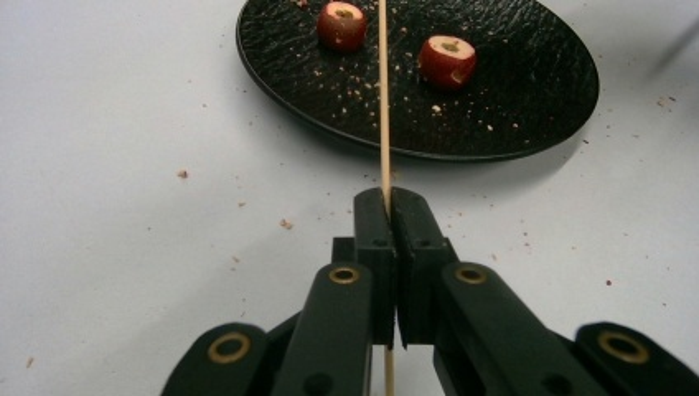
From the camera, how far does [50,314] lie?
0.122m

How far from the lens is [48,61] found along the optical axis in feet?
0.660

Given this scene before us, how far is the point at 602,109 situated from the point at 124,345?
0.898ft

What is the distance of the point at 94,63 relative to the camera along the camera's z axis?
204 mm

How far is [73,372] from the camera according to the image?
0.371 ft

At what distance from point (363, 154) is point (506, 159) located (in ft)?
0.218

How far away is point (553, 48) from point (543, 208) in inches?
4.67

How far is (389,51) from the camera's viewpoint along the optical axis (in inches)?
8.67

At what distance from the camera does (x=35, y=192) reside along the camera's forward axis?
15.0 cm

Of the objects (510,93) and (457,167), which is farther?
(510,93)

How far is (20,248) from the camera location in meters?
0.136

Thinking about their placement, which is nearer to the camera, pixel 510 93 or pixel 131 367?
pixel 131 367

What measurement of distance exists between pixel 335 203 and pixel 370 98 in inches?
2.51

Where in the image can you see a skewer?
(383, 99)

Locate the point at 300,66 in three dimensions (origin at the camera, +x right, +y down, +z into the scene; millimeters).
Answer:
(-27, -72, 195)

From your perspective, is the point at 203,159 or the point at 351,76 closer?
the point at 203,159

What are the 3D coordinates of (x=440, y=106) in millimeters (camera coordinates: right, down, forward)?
(49, -49, 191)

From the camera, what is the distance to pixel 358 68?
205 millimetres
